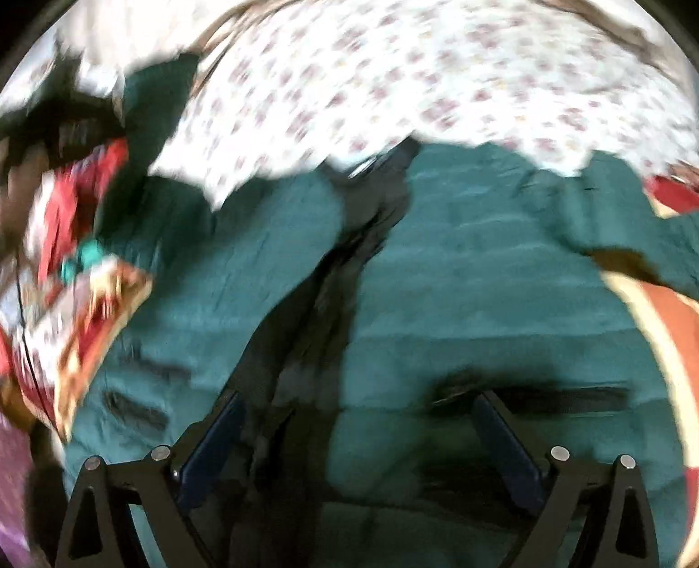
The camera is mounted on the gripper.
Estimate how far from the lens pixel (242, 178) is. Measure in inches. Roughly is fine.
The distance from the camera to pixel (242, 178) is 20 inches.
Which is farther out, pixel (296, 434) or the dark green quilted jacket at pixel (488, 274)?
Of the two, pixel (296, 434) and the dark green quilted jacket at pixel (488, 274), the farther is the dark green quilted jacket at pixel (488, 274).
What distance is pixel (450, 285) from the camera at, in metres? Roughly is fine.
The range from the camera to pixel (450, 285) is 0.18 metres.
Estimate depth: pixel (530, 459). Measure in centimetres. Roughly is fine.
In this image, the depth of pixel (530, 459) is roughly 5 centimetres.
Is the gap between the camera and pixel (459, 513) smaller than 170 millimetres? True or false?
True
